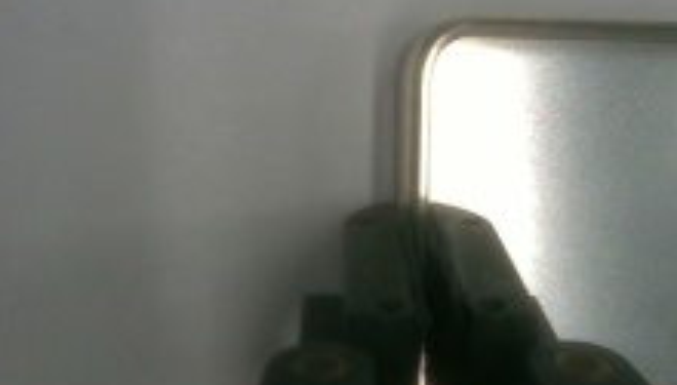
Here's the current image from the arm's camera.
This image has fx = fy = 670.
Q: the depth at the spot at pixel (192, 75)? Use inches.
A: Somewhere near 4.0 in.
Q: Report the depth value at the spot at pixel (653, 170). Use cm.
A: Around 11.6 cm.
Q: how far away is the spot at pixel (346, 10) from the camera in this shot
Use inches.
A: The depth is 4.1 in.
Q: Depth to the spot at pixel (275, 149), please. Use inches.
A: That's 4.1 in.
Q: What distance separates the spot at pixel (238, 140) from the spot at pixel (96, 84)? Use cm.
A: approx 2.2 cm
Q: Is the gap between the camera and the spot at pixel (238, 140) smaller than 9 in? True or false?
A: True.
